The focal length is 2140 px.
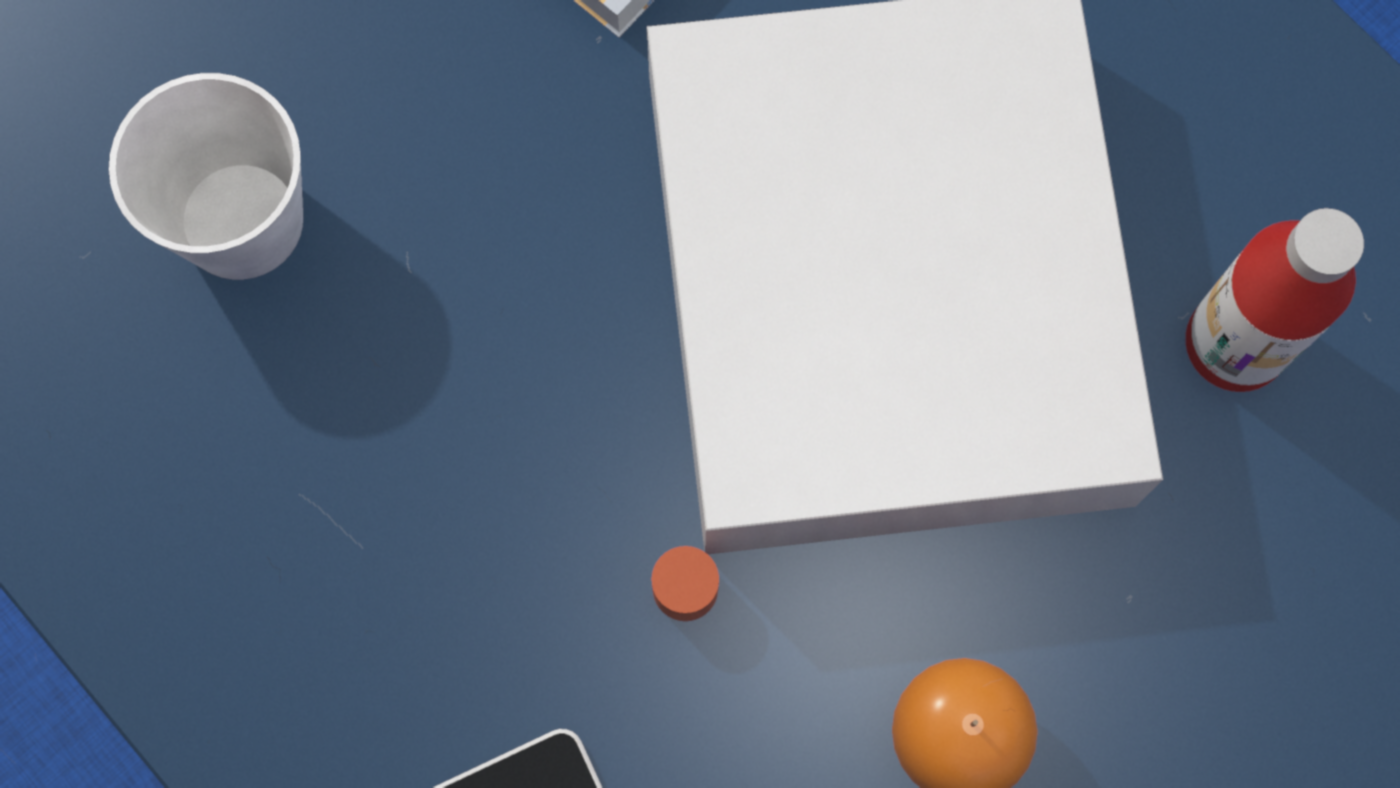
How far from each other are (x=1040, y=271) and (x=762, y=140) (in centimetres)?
14.9

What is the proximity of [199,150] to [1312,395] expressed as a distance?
0.575m

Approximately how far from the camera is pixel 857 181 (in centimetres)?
103.9

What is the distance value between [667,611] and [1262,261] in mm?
324

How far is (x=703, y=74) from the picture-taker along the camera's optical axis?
3.453 feet

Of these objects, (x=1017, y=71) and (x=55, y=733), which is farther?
(x=55, y=733)

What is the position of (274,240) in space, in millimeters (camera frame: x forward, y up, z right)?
(1044, 75, -207)

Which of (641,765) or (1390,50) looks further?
(1390,50)

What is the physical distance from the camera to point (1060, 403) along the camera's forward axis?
3.321ft

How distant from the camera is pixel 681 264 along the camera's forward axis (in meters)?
1.028

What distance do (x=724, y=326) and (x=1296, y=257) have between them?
0.867 ft

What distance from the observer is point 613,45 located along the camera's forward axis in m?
1.127

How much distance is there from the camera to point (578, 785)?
3.360ft

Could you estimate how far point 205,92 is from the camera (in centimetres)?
104.0

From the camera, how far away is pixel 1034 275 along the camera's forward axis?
1028 mm

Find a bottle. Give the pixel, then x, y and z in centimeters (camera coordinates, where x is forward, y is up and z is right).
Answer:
(1275, 300), at (96.4, 4.2, 25.9)

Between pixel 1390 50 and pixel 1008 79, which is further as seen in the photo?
pixel 1390 50

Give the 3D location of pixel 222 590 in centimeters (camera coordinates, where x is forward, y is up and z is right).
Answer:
(105.5, -9.7, -23.5)

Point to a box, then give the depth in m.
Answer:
(897,271), 1.028 m
